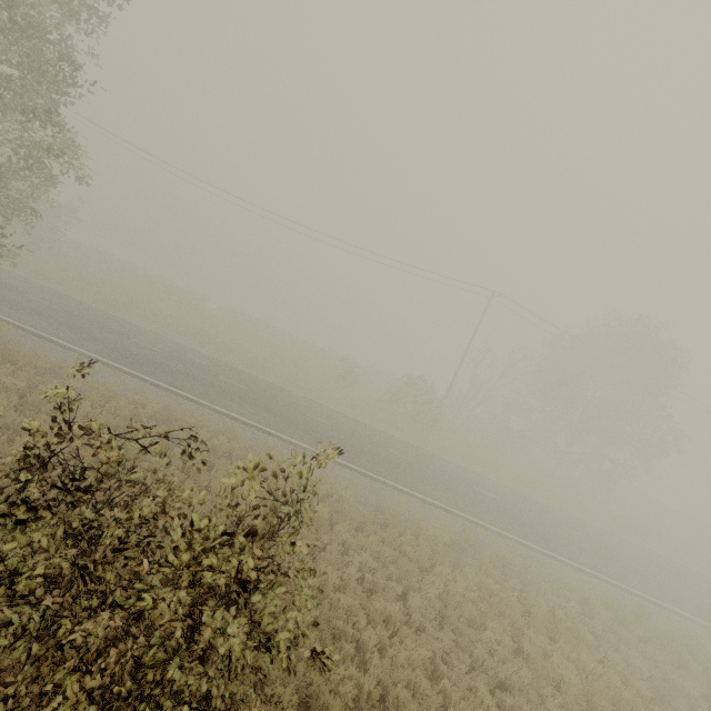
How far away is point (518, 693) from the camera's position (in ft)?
26.2

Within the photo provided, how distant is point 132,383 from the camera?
1482cm

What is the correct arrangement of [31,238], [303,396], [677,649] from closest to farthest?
[677,649], [303,396], [31,238]

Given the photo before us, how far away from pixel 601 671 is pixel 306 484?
12.3 metres

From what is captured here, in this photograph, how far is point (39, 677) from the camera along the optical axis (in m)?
4.06

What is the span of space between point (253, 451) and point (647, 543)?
27.9m

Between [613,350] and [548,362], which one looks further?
[548,362]

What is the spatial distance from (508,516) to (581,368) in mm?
15962

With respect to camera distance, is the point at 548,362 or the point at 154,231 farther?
the point at 154,231

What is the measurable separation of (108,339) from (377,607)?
17100mm

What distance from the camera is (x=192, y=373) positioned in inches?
707

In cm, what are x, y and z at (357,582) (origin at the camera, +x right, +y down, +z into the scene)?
(4, 594, 930)

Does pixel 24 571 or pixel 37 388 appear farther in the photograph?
pixel 37 388

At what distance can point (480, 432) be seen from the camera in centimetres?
3431

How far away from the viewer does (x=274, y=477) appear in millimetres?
3334

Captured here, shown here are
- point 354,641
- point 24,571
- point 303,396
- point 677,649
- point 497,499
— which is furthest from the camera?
point 303,396

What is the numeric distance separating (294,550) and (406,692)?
562 cm

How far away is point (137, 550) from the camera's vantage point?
3.59 m

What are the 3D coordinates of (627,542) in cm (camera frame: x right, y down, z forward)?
(1670, 1151, 2186)

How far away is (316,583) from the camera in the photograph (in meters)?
4.00
